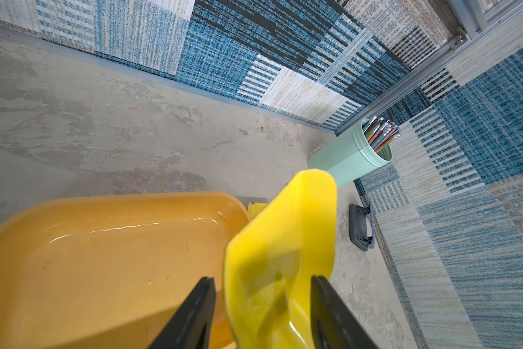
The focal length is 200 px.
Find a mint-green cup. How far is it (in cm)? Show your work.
Pixel: (347, 157)
Opposite edges: (336, 138), (362, 175)
Span in the image = √((362 - 336)² + (175 - 138)²) = 45 px
Real span ≈ 9.7 cm
Depth = focal length · real span / span in the image = 200 · 9.7 / 45 = 43.1 cm
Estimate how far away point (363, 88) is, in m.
0.58
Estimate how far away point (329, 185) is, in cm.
10.0
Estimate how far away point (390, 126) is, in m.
0.43
